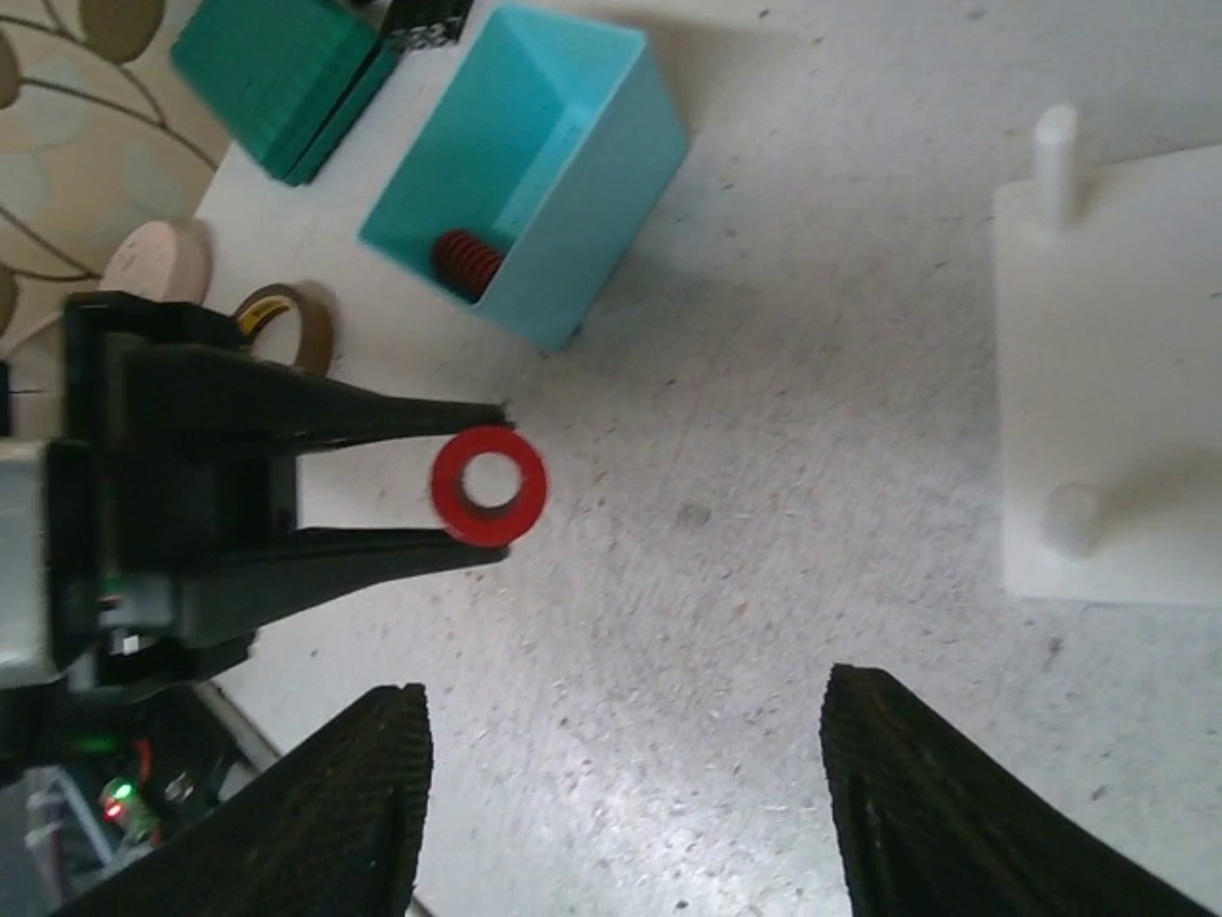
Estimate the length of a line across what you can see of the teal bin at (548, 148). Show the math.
Actual size ≈ 12.3 cm
Edge pixels: (441, 100), (640, 222)
Size in pixels = √((640 - 441)² + (222 - 100)²) = 233 px
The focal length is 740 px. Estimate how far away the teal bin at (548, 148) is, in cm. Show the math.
Distance = focal length · actual size / size in pixels = 740 · 12.3 / 233 = 39.1 cm
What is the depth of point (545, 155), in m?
0.42
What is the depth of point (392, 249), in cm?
38.9
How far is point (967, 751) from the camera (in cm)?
6.7
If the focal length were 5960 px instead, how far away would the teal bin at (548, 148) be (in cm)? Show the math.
Distance = focal length · actual size / size in pixels = 5960 · 12.3 / 233 = 314.6 cm
